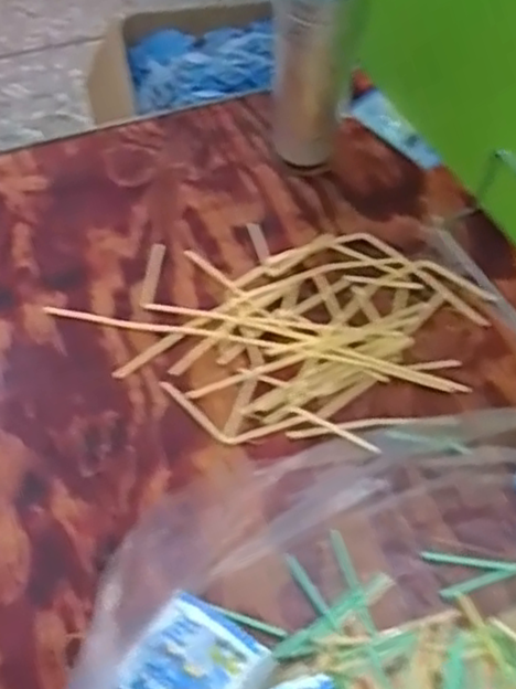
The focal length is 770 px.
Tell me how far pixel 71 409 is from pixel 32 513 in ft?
0.266

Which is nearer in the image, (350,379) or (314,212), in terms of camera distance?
(350,379)

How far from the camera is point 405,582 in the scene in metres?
0.504

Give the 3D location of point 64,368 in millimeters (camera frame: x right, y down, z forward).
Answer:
(-146, 17, 578)

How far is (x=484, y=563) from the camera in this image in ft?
1.659

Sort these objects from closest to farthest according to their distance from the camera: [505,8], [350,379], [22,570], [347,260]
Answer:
[22,570] < [350,379] < [347,260] < [505,8]

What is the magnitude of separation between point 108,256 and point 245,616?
1.000ft

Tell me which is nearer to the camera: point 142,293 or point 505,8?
point 142,293

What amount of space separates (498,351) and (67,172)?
395mm

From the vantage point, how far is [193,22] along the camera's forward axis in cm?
111.1

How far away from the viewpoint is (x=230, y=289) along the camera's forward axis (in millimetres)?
608

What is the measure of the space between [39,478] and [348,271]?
28.3 cm

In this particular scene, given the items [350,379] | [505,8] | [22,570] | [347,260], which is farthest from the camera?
[505,8]

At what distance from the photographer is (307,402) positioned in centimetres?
56.0

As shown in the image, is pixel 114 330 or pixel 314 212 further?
pixel 314 212

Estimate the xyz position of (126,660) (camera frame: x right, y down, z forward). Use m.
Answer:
(-0.075, 0.178, 0.444)

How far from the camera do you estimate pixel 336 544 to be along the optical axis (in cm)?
50.4

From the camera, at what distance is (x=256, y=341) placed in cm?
57.6

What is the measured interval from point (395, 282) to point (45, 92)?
1.214 metres

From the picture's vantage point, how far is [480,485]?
0.527 m

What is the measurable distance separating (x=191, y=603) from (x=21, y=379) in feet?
0.713

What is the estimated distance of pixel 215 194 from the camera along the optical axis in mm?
664

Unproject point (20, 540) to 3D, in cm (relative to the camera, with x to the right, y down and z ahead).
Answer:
(-15.6, 12.8, 50.8)
